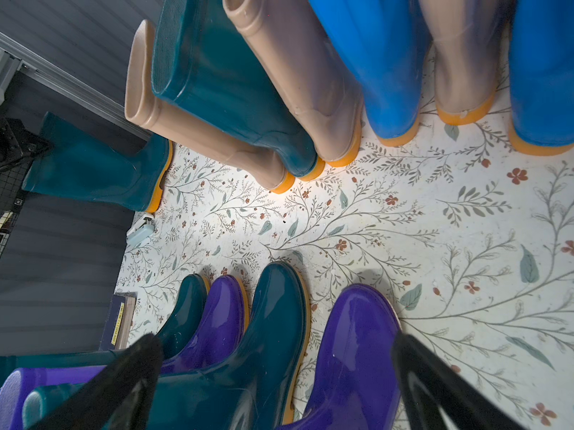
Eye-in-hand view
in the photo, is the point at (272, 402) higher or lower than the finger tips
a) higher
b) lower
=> b)
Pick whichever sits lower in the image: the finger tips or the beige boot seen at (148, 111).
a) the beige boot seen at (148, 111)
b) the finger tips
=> b)
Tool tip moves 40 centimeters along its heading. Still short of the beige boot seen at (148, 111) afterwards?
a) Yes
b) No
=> b)
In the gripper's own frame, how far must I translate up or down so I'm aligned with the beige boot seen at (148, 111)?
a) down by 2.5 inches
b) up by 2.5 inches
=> b)
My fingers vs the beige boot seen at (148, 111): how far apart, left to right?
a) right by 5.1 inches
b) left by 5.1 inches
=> b)
